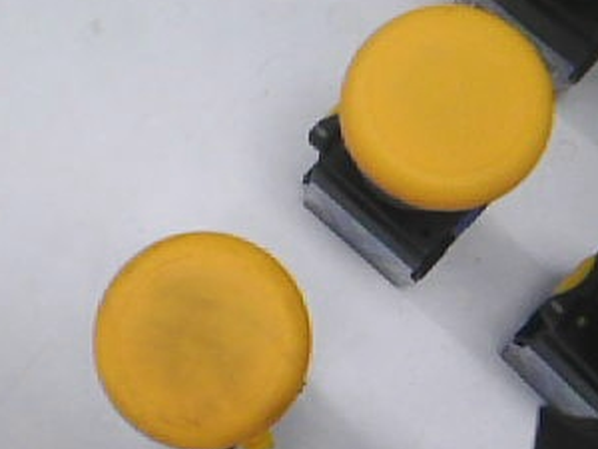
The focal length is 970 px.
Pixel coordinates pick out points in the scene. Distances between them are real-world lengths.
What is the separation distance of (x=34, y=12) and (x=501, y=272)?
13.9 cm

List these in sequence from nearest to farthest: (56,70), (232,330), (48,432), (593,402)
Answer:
(232,330)
(593,402)
(48,432)
(56,70)

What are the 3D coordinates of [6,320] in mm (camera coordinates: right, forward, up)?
(-73, 240, -24)

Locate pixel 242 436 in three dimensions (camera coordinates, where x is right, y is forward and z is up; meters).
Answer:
(-0.010, 0.166, -0.036)

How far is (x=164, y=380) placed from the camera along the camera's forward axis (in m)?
0.17

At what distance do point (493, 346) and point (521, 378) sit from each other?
1.0 cm

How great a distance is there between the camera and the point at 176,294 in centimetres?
16.9

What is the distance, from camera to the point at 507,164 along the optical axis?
177 millimetres

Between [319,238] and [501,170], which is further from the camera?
[319,238]

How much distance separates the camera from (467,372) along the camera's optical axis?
24.3 cm

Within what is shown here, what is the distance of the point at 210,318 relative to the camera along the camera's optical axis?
0.17m

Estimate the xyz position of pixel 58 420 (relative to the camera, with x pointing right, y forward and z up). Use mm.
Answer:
(-59, 235, -48)

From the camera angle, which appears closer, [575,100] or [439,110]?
[439,110]

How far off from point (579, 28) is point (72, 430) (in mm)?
151

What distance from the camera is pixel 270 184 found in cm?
25.2

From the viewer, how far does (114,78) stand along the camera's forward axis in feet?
0.84

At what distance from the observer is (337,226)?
242 mm

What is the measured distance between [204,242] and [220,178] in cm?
8.1

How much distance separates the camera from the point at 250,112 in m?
0.26

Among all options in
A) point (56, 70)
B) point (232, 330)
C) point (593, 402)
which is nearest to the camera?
point (232, 330)

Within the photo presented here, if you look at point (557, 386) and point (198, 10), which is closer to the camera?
point (557, 386)

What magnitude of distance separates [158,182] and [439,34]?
3.75 inches

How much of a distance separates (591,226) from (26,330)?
0.473 feet
